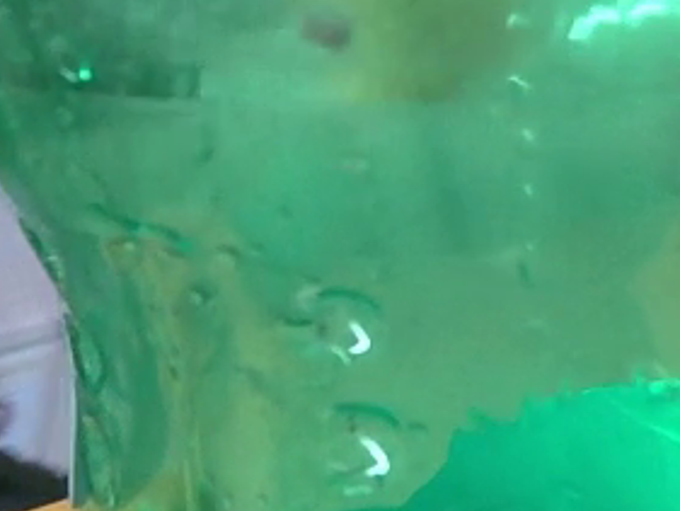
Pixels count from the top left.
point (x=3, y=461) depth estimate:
50.2 cm
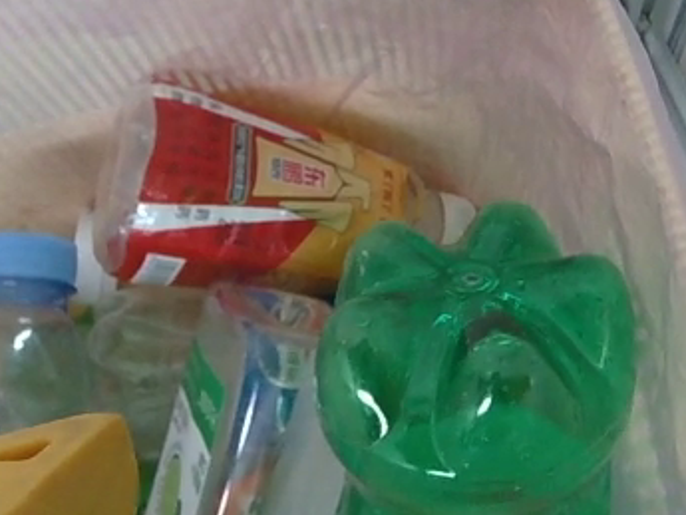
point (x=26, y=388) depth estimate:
23.8 cm
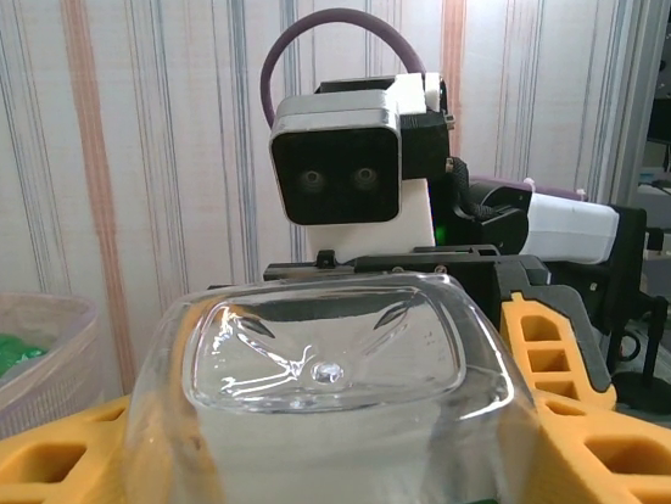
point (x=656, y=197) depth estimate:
77.7 cm
